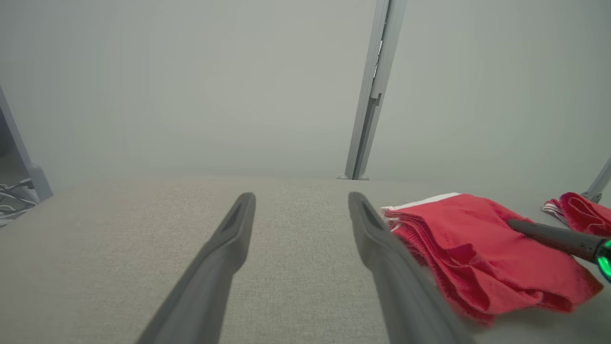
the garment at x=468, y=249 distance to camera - 21.1 centimeters.
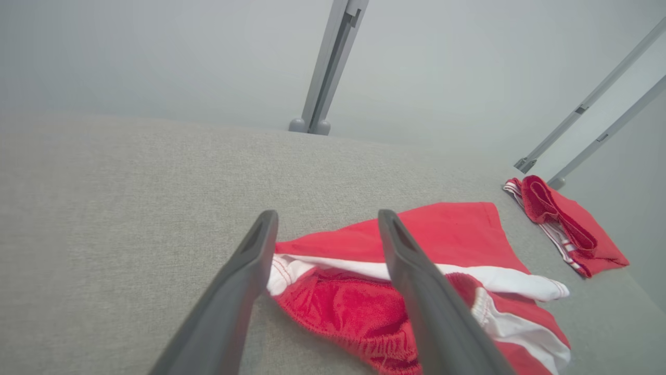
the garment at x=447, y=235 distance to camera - 25.8 centimeters.
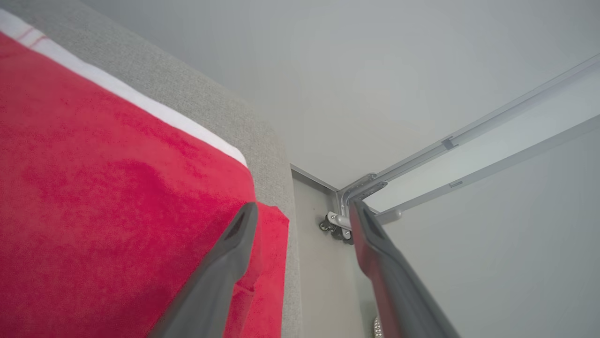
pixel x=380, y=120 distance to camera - 63.0 centimeters.
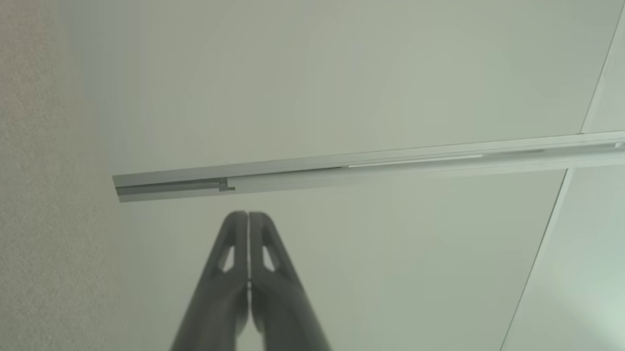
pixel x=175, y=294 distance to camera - 88.6 centimeters.
